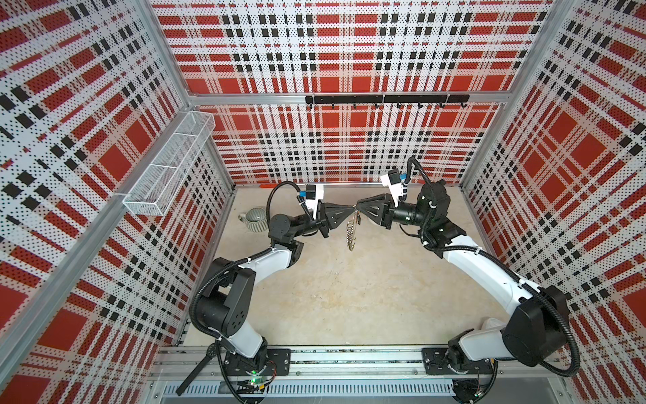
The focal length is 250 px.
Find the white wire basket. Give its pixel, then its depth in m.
(196, 129), 0.919 m
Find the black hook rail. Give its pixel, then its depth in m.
(354, 100), 0.910 m
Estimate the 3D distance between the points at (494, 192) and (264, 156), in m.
1.037
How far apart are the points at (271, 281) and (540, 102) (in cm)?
111.8
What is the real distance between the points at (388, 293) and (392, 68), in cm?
79.5
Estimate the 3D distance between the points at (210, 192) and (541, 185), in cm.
128.8
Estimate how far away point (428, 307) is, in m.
0.860
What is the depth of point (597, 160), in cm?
63.5
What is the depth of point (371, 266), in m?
0.966
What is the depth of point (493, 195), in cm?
106.1
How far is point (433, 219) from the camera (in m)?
0.596
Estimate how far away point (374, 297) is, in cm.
88.8
